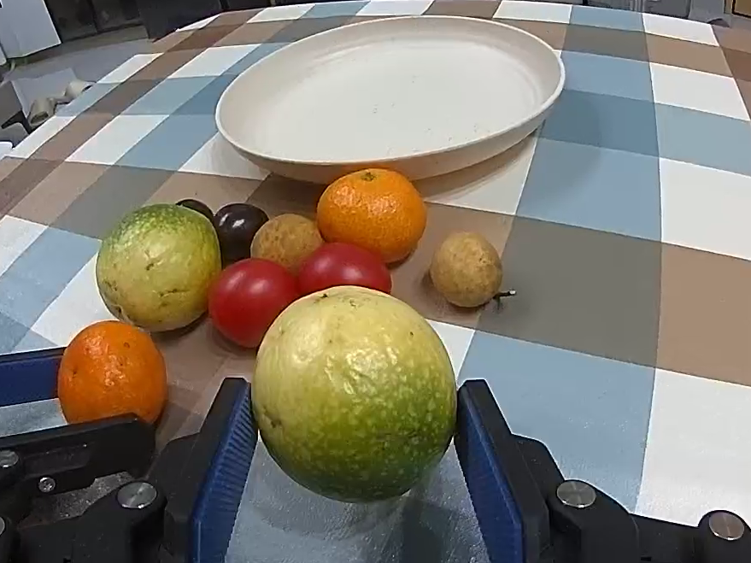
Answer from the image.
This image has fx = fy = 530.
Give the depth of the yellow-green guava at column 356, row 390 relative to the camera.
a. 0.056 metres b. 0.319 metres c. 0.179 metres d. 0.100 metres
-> d. 0.100 metres
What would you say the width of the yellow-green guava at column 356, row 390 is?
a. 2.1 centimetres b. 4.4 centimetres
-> b. 4.4 centimetres
